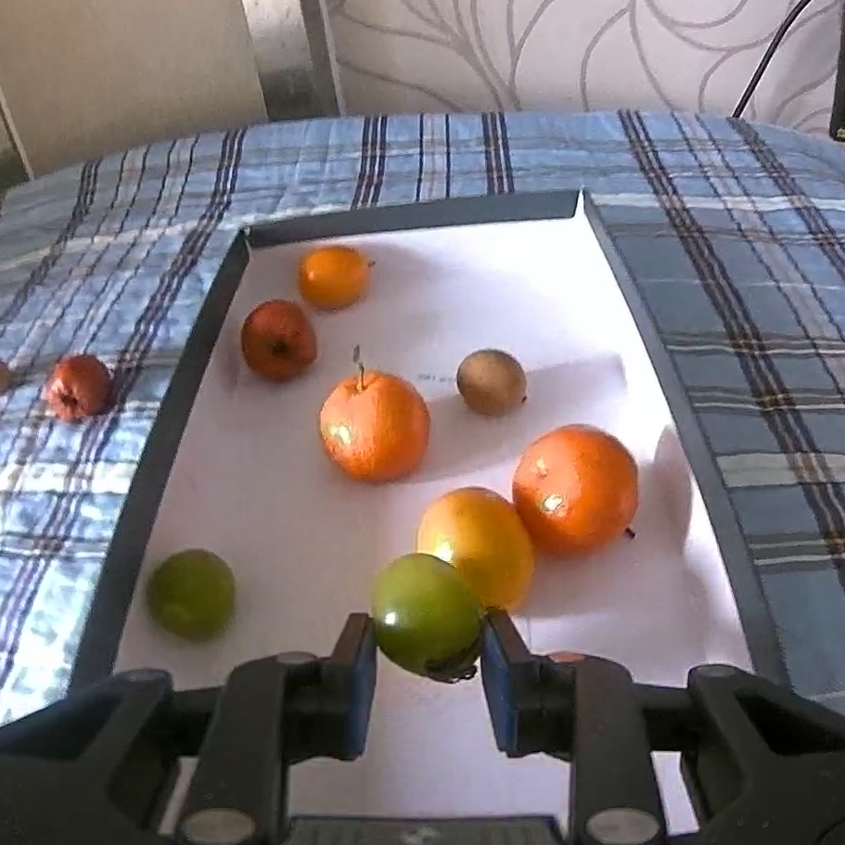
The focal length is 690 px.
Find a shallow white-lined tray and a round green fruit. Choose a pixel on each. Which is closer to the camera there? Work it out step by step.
Shallow white-lined tray: pixel (635, 300), depth ~ 26.0 cm
Round green fruit: pixel (425, 612), depth ~ 13.9 cm
Comparison: 13.9 < 26.0
Closer to the camera: round green fruit
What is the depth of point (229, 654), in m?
0.208
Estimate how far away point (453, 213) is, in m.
0.330
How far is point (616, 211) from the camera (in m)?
0.382
